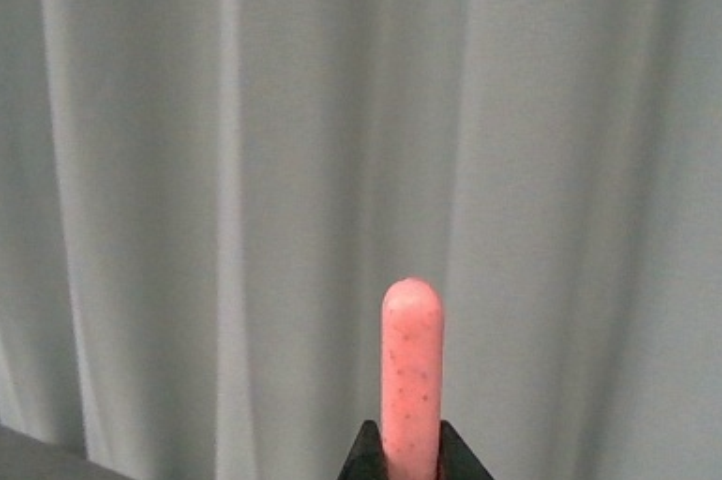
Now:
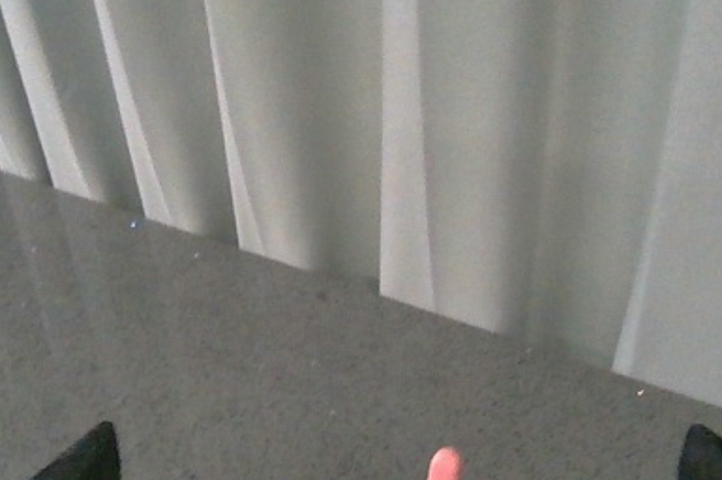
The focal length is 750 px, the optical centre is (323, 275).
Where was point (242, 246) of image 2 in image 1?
[91, 459]
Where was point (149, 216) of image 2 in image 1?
[3, 422]
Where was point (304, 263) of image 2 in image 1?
[148, 478]
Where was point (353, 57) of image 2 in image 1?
[195, 309]
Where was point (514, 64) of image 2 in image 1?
[323, 337]
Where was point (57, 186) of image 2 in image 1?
out of view
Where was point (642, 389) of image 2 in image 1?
out of view
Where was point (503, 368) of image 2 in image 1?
out of view
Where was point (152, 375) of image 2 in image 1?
out of view
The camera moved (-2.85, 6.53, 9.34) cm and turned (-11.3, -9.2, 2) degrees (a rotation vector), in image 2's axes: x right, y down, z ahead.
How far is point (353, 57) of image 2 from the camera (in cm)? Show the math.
Same point in image 1: (195, 309)
Lens distortion: small
Corrected for the turn = (195, 309) rotated by (11.3, 9.2, -2) degrees = (315, 163)
Disparity in y = 163 - 57 = 106 px
Pixels from centre = 163 - 275 = -112 px
Depth = (focal length · move down - pixels from centre · move ahead) / disparity = (750 · 6.53 - (-112) · 9.34) / 106 = (4897.5 - (-1046.08)) / 106 = 5943.58 / 106 = 56.1 cm
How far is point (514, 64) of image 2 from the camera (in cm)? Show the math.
Same point in image 1: (323, 337)
Lens distortion: small
Corrected for the turn = (323, 337) rotated by (11.3, 9.2, -2) degrees = (445, 186)
Disparity in y = 186 - 64 = 122 px
Pixels from centre = 186 - 275 = -89 px
Depth = (focal length · move down - pixels from centre · move ahead) / disparity = (750 · 6.53 - (-89) · 9.34) / 122 = (4897.5 - (-831.26)) / 122 = 5728.76 / 122 = 47.0 cm
